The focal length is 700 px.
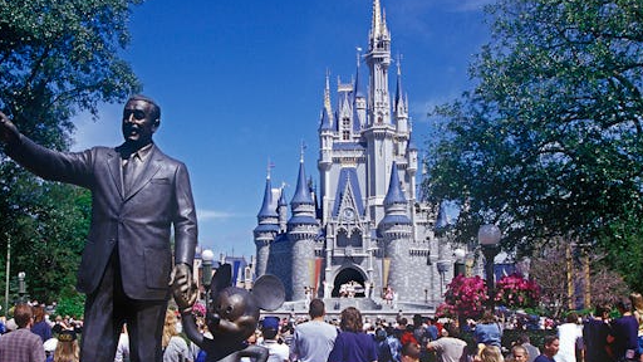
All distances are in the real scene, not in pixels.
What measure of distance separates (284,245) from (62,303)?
34464 millimetres

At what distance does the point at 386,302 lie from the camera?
200ft

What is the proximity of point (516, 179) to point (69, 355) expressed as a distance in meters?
12.4

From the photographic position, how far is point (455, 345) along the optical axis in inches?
355

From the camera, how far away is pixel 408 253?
70706 millimetres

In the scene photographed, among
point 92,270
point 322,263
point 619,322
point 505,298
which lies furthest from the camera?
point 322,263

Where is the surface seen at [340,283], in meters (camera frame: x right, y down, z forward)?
(1.99, 10.54, 72.27)

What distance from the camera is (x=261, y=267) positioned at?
75639mm

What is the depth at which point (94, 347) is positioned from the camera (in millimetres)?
4396

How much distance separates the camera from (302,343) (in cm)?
784

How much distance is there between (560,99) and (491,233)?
5370mm

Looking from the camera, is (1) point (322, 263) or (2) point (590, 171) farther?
(1) point (322, 263)

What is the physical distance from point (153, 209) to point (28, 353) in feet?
9.84

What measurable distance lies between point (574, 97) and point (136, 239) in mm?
13107

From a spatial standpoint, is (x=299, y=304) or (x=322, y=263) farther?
(x=322, y=263)

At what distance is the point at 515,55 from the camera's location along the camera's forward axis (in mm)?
16506

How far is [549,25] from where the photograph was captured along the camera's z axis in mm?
16518

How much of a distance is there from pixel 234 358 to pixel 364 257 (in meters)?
66.0

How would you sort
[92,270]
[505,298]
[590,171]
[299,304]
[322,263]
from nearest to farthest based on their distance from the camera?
[92,270], [590,171], [505,298], [299,304], [322,263]

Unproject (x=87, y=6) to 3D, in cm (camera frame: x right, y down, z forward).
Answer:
(-583, -433, 1724)

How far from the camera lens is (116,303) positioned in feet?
14.8

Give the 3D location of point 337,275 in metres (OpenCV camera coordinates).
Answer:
(1.60, 9.74, 72.07)
